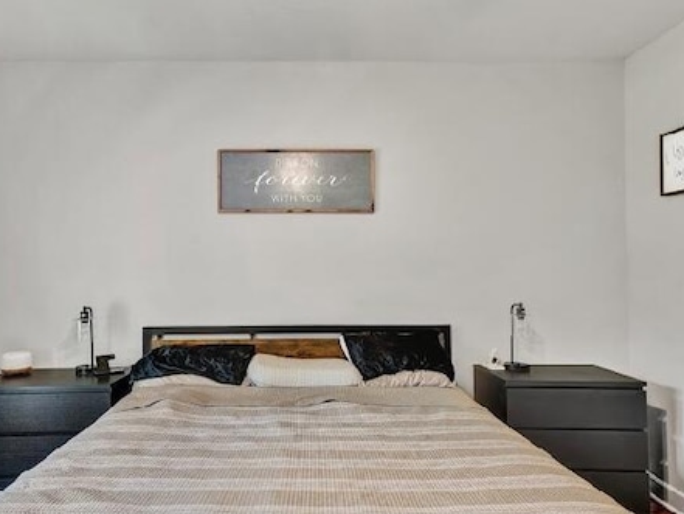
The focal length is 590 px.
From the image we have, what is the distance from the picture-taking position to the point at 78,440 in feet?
6.96

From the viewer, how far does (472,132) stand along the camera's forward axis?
3.63 meters

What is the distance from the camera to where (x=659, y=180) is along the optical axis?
3.35 metres

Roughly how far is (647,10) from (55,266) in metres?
3.48

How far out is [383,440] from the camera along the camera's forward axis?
2.18 meters

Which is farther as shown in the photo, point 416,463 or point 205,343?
point 205,343

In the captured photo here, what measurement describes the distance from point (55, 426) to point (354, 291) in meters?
1.78

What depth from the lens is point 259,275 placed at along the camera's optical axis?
3.53 m

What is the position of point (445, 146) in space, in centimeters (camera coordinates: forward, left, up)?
(361, -63, 67)

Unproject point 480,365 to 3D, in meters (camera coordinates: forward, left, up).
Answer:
(3.55, -0.81, -0.64)

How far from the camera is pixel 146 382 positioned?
9.94 ft

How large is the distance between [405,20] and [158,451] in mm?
2292

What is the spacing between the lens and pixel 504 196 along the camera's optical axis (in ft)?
11.9

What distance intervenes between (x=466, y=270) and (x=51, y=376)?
245cm

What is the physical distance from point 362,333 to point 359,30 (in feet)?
5.55

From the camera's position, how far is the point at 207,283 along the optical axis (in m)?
3.50

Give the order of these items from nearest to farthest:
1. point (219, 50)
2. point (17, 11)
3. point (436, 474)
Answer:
point (436, 474) → point (17, 11) → point (219, 50)

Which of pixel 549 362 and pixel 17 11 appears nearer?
pixel 17 11

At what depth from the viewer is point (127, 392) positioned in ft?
10.6

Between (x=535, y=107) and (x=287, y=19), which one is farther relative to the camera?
(x=535, y=107)

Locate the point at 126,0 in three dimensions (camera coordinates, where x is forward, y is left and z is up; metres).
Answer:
(2.66, 1.00, 1.18)

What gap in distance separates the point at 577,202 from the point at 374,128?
132 centimetres

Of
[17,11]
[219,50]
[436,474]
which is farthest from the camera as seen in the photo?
[219,50]
